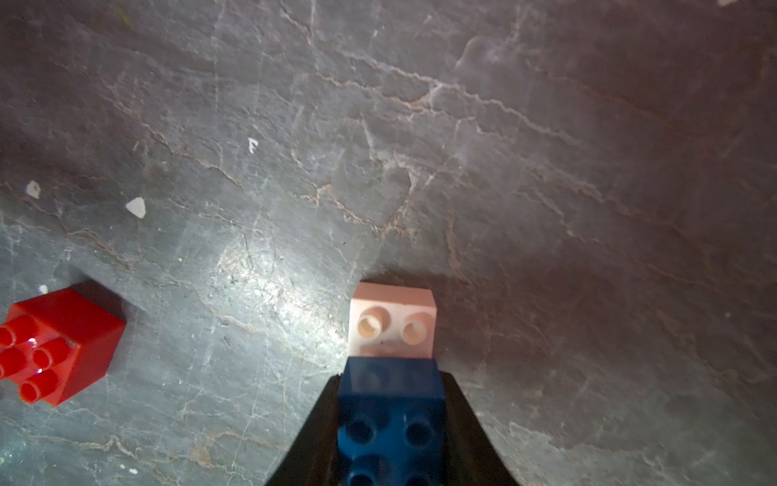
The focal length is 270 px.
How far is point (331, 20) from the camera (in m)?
0.105
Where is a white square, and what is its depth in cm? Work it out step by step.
Pixel: (393, 319)
Edge pixels: (349, 318), (435, 323)
Apparent size = √((435 - 349)² + (323 - 318)²) = 86 px
True size ≈ 3.1 cm
Depth = focal length × true size / apparent size = 270 × 3.1 / 86 = 9.7 cm
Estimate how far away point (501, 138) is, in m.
0.108
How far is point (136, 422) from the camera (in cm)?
13.7
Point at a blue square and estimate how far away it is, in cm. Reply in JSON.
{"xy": [391, 421], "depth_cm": 8.0}
